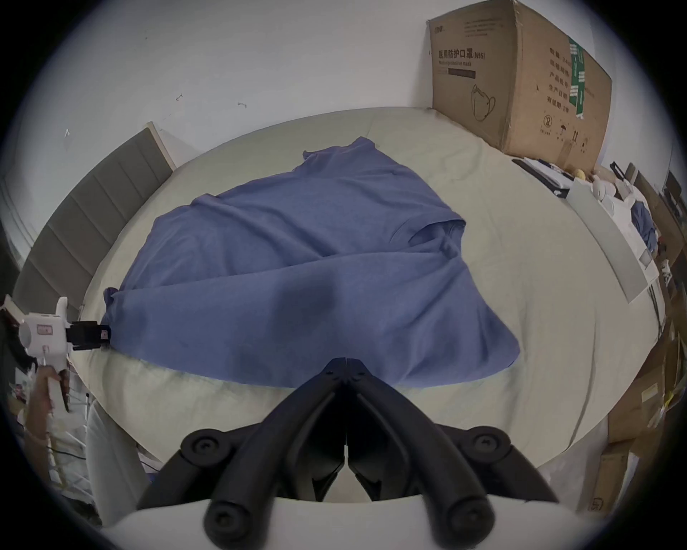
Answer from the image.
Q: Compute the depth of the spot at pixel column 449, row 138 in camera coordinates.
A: Approx. 0.415 metres
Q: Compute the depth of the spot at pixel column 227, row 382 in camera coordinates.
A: Approx. 0.163 metres
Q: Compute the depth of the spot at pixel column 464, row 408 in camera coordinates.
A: Approx. 0.120 metres
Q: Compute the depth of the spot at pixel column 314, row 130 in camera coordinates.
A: Approx. 0.552 metres
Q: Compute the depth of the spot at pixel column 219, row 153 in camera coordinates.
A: Approx. 0.677 metres
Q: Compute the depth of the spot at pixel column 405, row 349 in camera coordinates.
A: Approx. 0.146 metres
